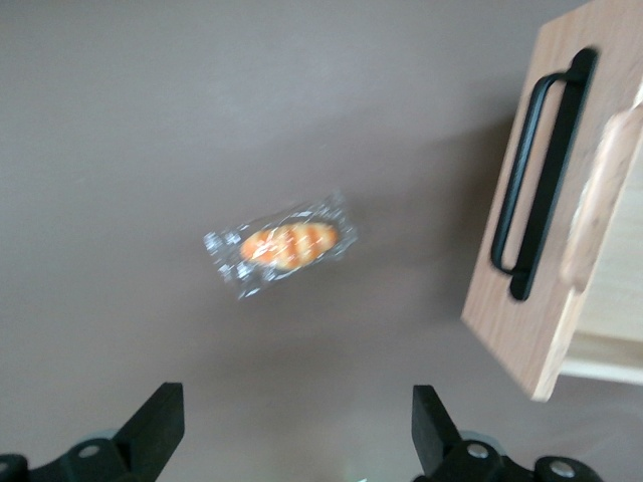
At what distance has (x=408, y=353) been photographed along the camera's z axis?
2.021ft

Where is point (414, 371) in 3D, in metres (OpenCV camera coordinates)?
(0.145, 0.201, 0.625)

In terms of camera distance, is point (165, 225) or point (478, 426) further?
point (478, 426)

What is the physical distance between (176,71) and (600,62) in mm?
448

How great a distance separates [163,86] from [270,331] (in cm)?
36.7

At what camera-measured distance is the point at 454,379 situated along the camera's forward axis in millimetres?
635

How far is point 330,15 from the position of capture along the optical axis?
486 millimetres

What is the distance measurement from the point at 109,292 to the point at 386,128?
45.5 cm

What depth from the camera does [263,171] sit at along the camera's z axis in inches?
20.86

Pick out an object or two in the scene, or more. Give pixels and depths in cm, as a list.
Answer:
- handle (543,176): 31.1 cm
- roll (286,244): 52.6 cm

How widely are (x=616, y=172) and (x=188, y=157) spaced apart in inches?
18.20

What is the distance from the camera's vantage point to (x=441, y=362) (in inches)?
24.60

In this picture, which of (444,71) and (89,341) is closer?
(444,71)

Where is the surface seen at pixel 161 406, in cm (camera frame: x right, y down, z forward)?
(-5.3, 5.2, 12.7)

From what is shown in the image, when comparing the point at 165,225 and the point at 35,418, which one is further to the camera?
the point at 35,418

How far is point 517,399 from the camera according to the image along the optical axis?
65.3 centimetres

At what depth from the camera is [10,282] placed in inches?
21.38

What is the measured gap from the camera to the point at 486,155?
0.55m
